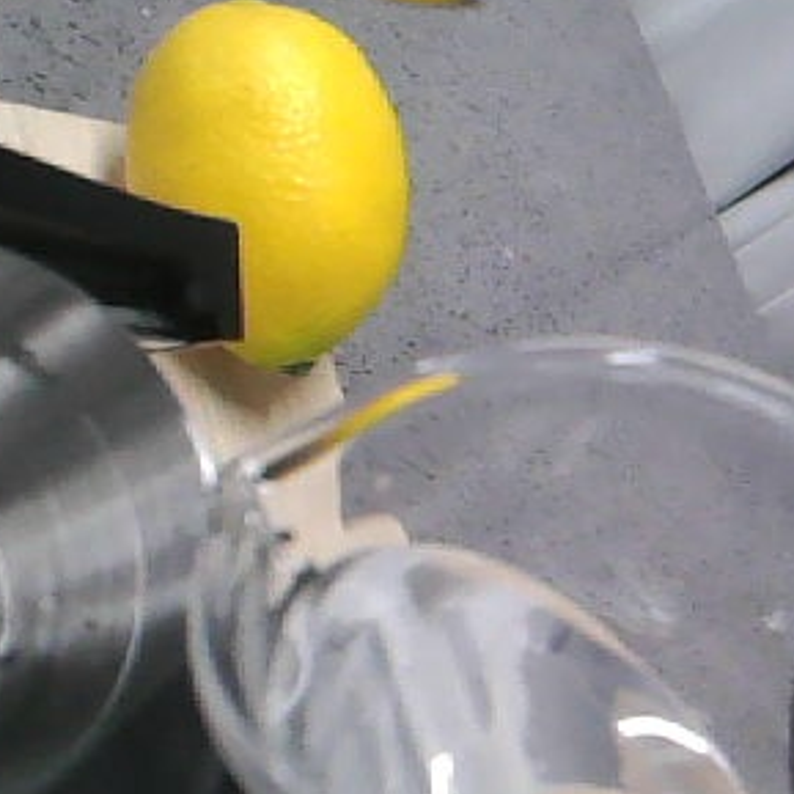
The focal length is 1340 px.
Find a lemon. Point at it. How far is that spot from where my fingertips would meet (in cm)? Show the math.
Where the fingertips would meet: at (591, 669), depth ≈ 11.7 cm
Lemon: at (265, 127), depth ≈ 29.1 cm
Forward = object depth - fingertip depth = 29.1 - 11.7 = 17.4 cm
Right of the fingertips ≈ -7.0 cm
Down from the fingertips ≈ -7.0 cm
Distance = √(forward² + right² + down²) = √(17.4² + (-7.0)² + (-7.0)²) = 20.0 cm
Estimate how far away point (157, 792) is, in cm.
8.0
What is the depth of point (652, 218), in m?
0.613
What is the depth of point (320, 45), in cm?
30.8
